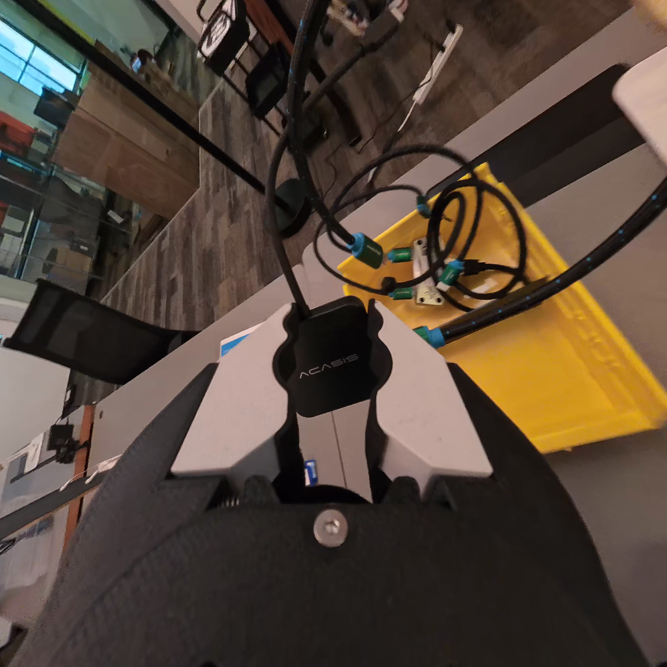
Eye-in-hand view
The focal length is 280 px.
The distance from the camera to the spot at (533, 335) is 13.1 inches.
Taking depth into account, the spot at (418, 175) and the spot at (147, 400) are 40.4 inches apart.
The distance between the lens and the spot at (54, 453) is 50.6 inches.
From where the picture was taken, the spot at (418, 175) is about 19.0 inches away.
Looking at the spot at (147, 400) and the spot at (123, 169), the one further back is the spot at (123, 169).
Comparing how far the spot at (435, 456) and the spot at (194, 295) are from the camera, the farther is the spot at (194, 295).
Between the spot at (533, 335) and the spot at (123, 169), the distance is 132.8 inches.
